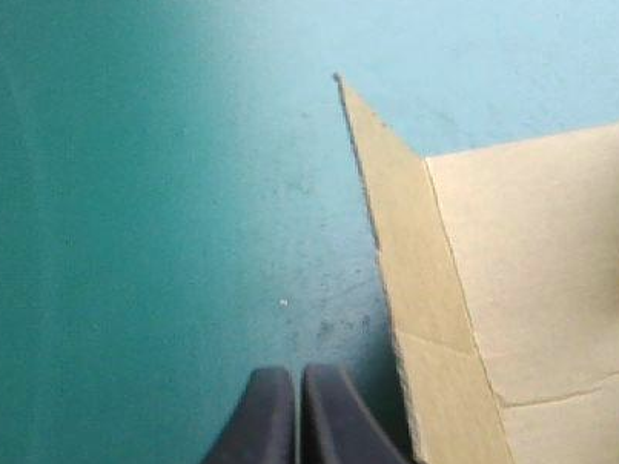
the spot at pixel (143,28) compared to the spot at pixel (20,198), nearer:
the spot at pixel (20,198)
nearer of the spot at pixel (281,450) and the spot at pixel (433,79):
the spot at pixel (281,450)
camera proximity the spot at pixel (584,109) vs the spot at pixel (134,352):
the spot at pixel (134,352)
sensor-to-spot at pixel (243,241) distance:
37.7 centimetres
